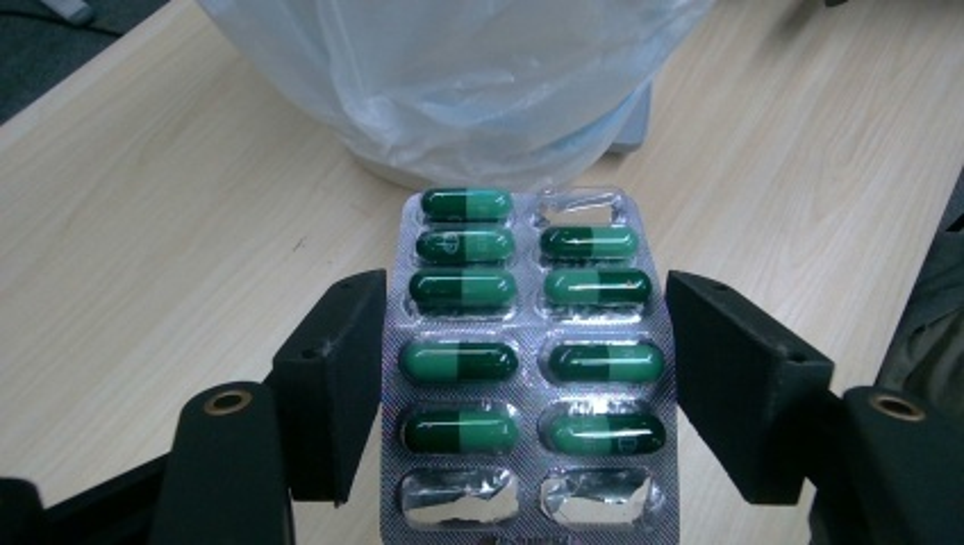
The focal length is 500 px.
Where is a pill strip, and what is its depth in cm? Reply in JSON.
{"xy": [524, 366], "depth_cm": 8.5}
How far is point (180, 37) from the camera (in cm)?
40.7
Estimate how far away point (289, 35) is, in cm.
19.7
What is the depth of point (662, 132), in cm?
36.4
